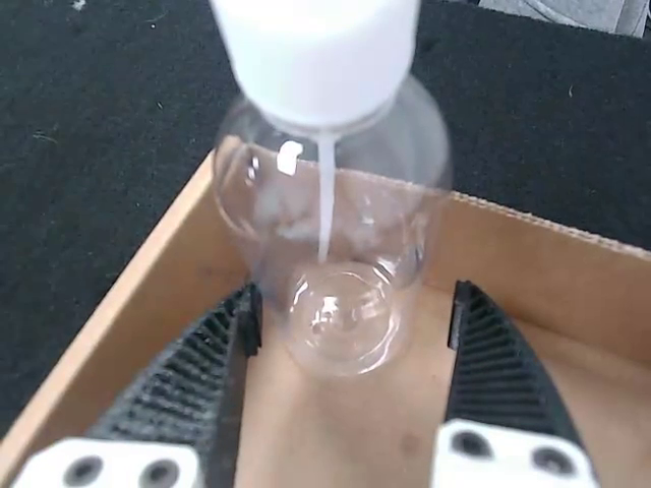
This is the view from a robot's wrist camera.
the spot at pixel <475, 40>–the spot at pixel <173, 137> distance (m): 0.16
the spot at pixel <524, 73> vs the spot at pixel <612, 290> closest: spot at pixel <612, 290>
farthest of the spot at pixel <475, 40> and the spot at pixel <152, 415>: spot at pixel <475, 40>
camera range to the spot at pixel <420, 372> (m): 0.15
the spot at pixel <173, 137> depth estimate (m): 0.22
